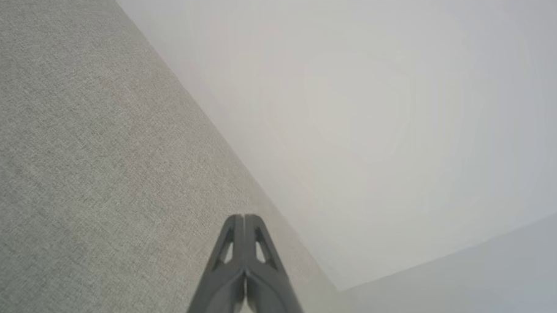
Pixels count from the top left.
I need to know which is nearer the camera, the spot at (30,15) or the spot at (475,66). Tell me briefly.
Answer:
The spot at (30,15) is the nearer one.
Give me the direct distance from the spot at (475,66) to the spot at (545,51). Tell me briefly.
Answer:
They're about 101mm apart.
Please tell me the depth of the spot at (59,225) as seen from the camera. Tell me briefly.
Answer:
It's about 158mm away.
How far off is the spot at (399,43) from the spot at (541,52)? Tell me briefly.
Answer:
Around 220mm, point to point.
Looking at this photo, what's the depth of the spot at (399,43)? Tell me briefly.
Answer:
The depth is 538mm.
